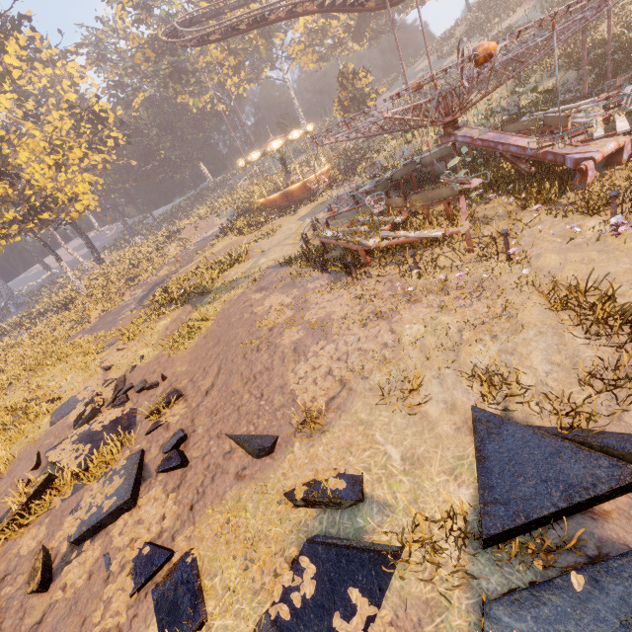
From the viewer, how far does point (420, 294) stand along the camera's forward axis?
7.50 m

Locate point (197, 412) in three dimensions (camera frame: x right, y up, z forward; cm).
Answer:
(-299, -244, 801)

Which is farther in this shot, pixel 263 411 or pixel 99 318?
pixel 99 318

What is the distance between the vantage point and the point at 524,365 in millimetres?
4969

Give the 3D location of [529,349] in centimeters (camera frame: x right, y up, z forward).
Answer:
(343, -53, 506)

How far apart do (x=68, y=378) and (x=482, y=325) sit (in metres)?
16.2

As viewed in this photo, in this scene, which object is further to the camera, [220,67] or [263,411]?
[220,67]

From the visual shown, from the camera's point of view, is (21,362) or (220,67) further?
(220,67)

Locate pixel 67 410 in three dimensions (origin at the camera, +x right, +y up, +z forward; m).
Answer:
(-9.19, -3.49, 11.69)

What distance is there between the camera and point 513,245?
759 centimetres

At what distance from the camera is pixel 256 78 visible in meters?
59.3

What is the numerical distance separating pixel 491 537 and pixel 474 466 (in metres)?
1.22

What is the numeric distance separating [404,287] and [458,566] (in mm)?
5822

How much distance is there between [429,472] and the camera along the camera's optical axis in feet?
14.4

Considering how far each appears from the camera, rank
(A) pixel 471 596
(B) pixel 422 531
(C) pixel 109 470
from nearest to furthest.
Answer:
(A) pixel 471 596 < (B) pixel 422 531 < (C) pixel 109 470

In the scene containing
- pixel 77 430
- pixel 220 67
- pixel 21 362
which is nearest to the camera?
pixel 77 430

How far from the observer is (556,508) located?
10.3 ft

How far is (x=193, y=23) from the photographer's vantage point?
39562 mm

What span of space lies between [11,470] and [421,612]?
40.5 ft

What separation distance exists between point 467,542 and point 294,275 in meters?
9.83

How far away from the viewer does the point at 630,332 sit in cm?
430

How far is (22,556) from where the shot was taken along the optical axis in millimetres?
6414

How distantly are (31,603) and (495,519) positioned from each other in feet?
24.9
